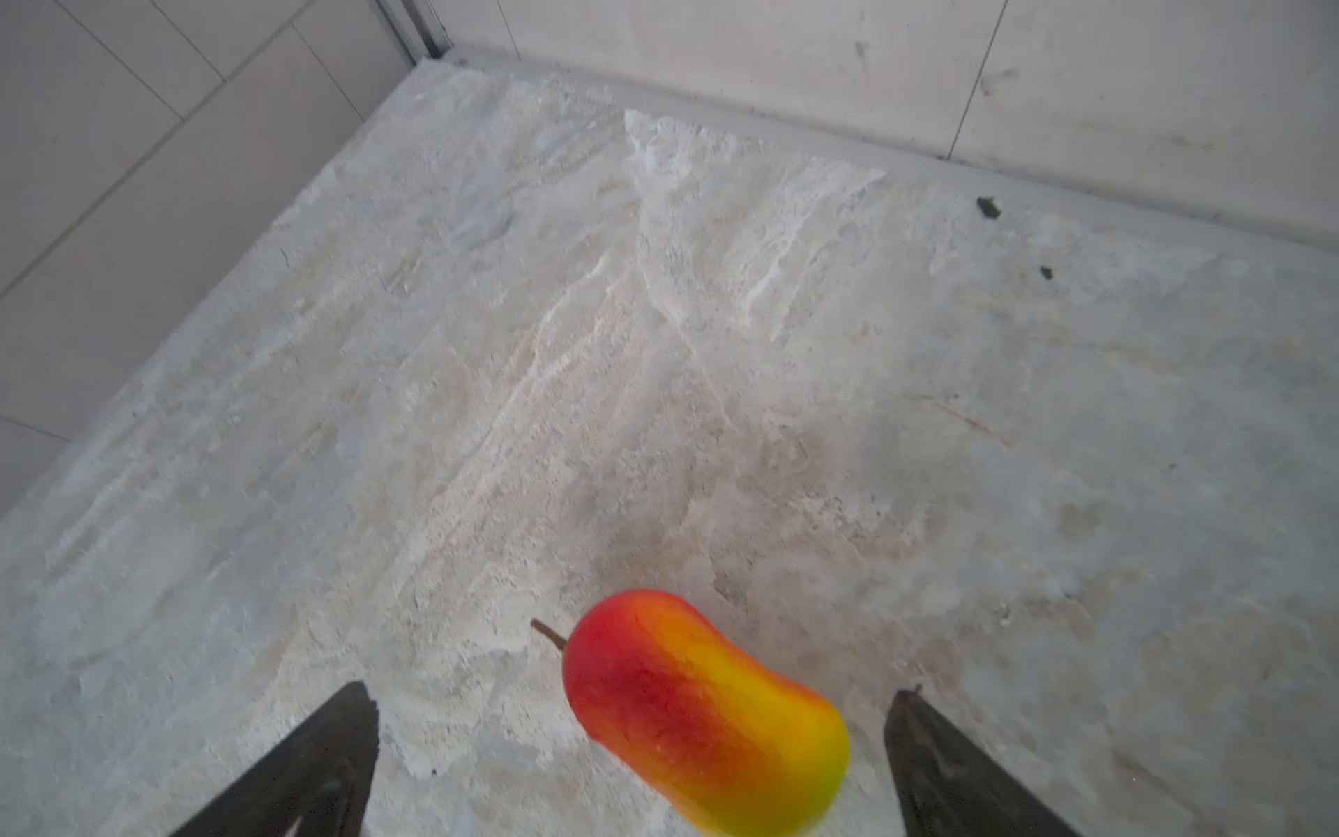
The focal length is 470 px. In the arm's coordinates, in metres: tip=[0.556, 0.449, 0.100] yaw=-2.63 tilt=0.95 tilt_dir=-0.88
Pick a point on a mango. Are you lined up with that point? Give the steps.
Mango: pixel (727, 736)
Going straight down, the gripper lands at: (677, 704)
Error right in the picture ≈ 0.013 m
Error up in the picture ≈ -0.007 m
Picture right, in the arm's axes = (cos(yaw), sin(yaw)) = (cos(-2.63), sin(-2.63)) = (-0.872, -0.490)
Picture up, in the arm's axes = (-sin(yaw), cos(yaw)) = (0.490, -0.872)
Move = error right × picture right + error up × picture up = 0.013 × (-0.872, -0.490) + (-0.007) × (0.490, -0.872) = (-0.015, 0.000) m
Target = tip + move = (0.556, 0.449) + (-0.015, 0.000) = (0.541, 0.449) m
Length of the move = √((-0.015)² + 0.000²) = 0.015 m
Lined up (within 0.02 m)? 0.015 < 0.02, so yes
